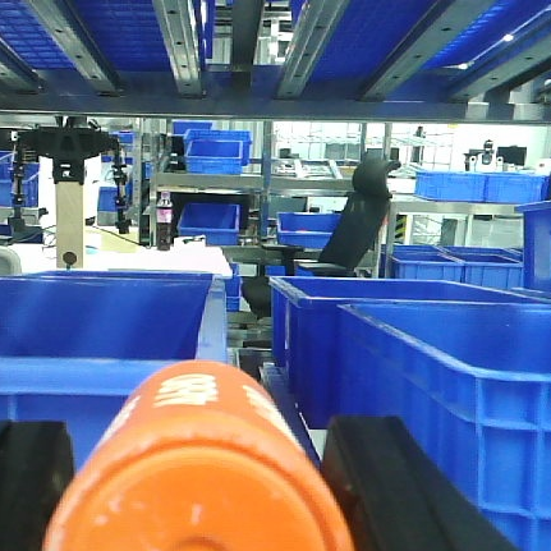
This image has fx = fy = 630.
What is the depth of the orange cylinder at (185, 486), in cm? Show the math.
Actual size ~ 3.6 cm
Edges: (69, 486), (327, 486)
Size in the image = 327 - 69 = 258 px
Distance from the camera = focal length * actual size / size in the image = 630 * 3.6 / 258 = 8.8 cm
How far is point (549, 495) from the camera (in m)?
0.361
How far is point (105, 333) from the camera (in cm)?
75.7
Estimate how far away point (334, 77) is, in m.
1.095
